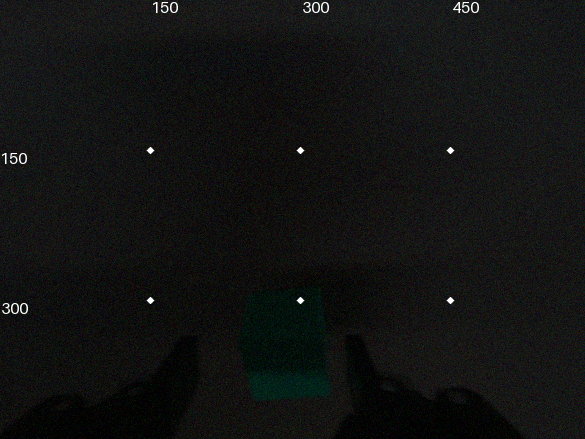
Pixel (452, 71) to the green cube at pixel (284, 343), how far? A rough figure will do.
0.12 meters
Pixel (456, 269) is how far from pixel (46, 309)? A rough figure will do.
0.21 meters
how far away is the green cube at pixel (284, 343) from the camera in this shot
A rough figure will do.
0.14 meters
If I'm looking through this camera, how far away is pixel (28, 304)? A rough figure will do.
0.19 meters
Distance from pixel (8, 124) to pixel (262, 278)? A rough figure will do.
0.13 meters
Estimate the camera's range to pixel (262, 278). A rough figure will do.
0.17 meters
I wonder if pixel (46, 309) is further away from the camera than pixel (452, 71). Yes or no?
Yes
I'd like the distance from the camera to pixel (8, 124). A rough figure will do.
0.15 meters
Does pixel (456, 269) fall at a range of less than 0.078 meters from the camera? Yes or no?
No
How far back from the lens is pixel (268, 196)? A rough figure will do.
0.16 meters
